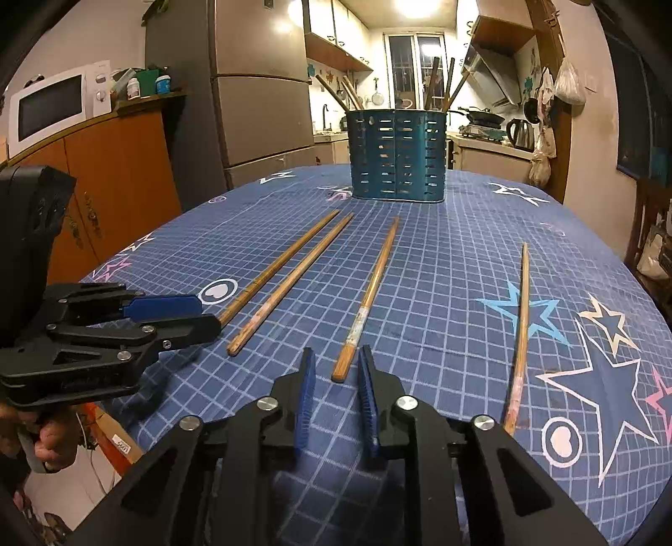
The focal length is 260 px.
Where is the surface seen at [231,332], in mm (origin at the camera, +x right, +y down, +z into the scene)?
(-67, 31, 158)

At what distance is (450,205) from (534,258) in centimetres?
16.9

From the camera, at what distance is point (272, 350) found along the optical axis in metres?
0.14

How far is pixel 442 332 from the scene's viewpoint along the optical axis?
0.468 ft

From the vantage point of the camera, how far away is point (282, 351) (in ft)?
0.47

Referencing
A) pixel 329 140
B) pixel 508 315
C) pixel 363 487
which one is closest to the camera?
pixel 363 487

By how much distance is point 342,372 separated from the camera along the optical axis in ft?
0.40

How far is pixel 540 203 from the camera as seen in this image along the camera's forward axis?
0.38 m

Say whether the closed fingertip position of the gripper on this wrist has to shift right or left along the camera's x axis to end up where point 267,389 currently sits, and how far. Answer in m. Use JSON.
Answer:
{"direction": "left", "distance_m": 0.035}

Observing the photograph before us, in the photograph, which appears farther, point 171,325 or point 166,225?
point 166,225

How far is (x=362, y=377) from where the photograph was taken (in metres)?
0.11

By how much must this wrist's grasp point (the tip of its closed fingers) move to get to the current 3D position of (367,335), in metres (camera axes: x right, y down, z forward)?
(0.018, -0.008, 0.019)

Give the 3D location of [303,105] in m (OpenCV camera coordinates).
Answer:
(-0.147, -0.847, 0.993)

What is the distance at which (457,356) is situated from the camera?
126 millimetres

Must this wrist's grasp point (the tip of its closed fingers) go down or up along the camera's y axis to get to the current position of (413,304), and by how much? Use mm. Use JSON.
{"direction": "up", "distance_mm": 24}

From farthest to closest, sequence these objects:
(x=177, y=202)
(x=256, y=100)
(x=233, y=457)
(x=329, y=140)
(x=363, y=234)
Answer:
(x=329, y=140) → (x=177, y=202) → (x=256, y=100) → (x=363, y=234) → (x=233, y=457)

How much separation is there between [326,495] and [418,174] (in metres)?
0.37

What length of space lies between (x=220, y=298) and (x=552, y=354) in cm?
23.9

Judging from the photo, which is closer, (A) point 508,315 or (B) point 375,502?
(B) point 375,502

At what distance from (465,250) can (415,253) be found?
54mm

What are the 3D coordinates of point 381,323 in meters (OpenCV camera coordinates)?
(0.028, 0.023, 0.155)

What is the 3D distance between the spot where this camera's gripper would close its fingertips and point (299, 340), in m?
0.03

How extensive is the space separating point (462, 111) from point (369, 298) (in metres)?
2.53

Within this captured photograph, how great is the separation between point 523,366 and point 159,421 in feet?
0.64

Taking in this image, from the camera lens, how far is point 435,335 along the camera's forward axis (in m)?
0.14

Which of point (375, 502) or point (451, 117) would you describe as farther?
point (451, 117)

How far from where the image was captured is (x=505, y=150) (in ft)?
3.55
